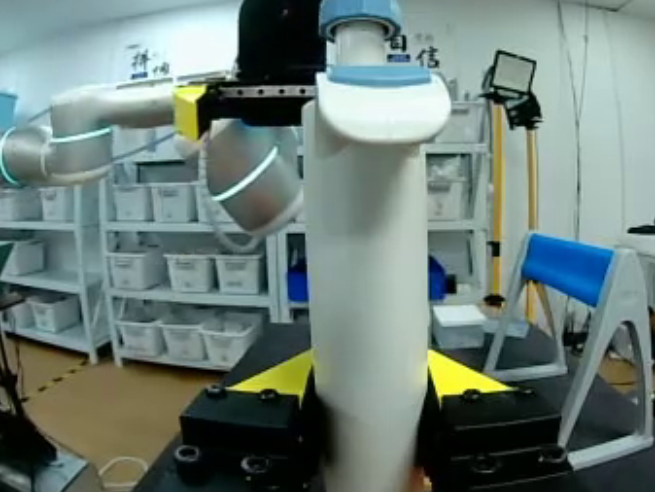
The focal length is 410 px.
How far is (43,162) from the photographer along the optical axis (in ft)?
2.12

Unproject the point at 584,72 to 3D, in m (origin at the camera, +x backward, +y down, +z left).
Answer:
(-2.403, -1.260, -1.883)

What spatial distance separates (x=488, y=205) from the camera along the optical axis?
6.708 ft

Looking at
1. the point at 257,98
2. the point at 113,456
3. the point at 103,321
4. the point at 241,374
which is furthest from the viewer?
the point at 103,321

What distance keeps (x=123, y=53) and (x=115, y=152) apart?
1115 millimetres

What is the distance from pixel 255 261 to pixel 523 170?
6.013ft

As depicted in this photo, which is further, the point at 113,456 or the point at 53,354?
the point at 53,354

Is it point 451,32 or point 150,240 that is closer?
point 451,32

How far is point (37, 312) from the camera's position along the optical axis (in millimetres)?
2600

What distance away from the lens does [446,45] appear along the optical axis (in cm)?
251.4

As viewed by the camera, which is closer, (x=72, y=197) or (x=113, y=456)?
(x=113, y=456)

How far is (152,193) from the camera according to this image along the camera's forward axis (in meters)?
2.37

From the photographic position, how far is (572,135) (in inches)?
96.88

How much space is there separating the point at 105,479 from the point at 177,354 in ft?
3.66

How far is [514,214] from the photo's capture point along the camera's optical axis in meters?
2.54

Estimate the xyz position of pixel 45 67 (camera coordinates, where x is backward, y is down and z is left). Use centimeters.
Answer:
(-289.3, -155.0, 270.0)

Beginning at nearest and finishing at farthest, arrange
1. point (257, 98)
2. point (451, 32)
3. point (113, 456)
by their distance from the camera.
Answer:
point (257, 98) → point (113, 456) → point (451, 32)

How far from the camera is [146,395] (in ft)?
6.93

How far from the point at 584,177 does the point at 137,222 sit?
3.04 metres

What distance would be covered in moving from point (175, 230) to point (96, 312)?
101.4 cm

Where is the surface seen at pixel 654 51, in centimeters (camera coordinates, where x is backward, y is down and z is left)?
(-228.7, -155.7, -266.2)

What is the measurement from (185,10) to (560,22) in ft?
9.59

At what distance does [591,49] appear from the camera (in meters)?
2.38
